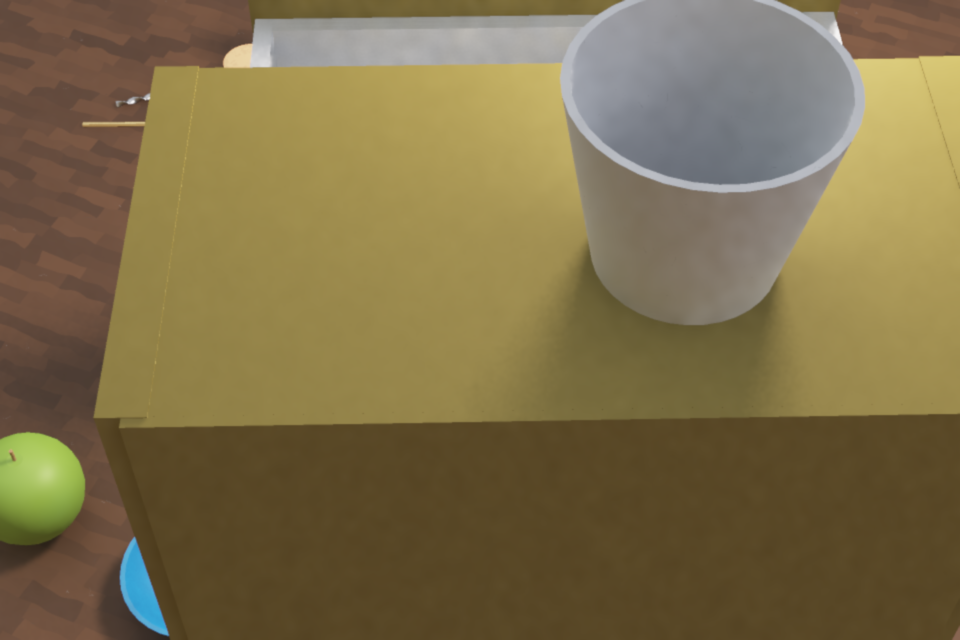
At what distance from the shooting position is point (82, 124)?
1236 millimetres

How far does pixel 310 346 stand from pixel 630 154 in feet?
0.417

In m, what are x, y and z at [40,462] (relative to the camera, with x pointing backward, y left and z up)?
(-0.949, 0.282, -0.091)

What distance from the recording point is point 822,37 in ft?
1.508

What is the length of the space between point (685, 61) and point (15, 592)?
0.657 metres

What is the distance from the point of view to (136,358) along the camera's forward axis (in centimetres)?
47.5

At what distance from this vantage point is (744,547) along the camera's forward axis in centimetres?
52.4

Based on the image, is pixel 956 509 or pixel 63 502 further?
pixel 63 502

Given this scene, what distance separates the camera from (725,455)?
47.8 centimetres

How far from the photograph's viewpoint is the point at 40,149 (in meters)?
1.222

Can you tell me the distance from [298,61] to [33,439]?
16.40 inches

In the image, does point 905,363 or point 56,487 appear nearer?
point 905,363

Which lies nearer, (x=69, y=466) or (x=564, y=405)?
(x=564, y=405)

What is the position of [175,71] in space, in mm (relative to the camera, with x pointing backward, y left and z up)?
(-562, 115, 94)

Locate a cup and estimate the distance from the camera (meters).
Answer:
(707, 127), 0.504 meters

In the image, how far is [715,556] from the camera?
528 mm

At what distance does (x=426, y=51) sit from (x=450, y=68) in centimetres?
9.6

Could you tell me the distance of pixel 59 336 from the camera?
43.23 inches
